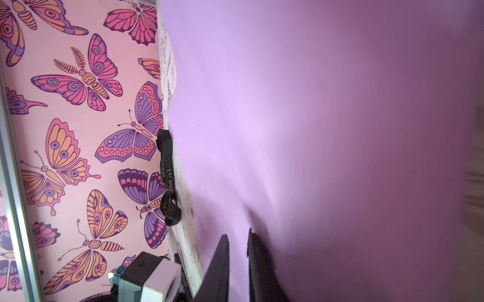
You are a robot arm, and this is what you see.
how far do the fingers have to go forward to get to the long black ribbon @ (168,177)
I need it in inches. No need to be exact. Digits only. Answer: 13
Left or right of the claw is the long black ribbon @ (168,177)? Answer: left
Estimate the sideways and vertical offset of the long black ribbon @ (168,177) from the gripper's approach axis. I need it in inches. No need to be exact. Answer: left by 7; down by 8
